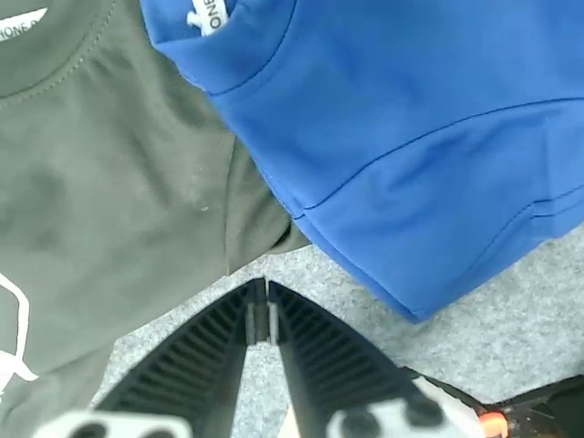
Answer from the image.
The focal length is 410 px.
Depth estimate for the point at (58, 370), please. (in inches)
8.4

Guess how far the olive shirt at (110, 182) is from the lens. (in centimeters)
16.4

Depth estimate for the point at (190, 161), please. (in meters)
0.169

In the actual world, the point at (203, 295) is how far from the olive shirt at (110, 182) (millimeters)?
82

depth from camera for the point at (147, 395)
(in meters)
0.083

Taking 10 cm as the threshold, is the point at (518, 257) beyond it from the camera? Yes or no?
yes

